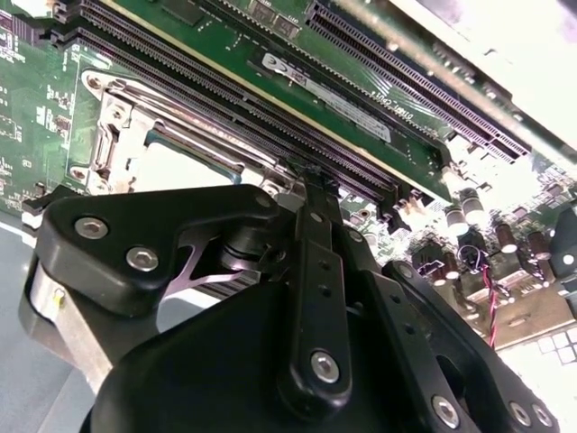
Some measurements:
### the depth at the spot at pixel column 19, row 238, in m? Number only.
0.204

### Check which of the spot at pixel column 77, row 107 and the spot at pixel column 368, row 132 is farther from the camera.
spot at pixel column 77, row 107

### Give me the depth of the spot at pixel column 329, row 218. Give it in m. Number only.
0.126

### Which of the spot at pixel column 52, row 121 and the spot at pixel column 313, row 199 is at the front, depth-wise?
spot at pixel column 313, row 199

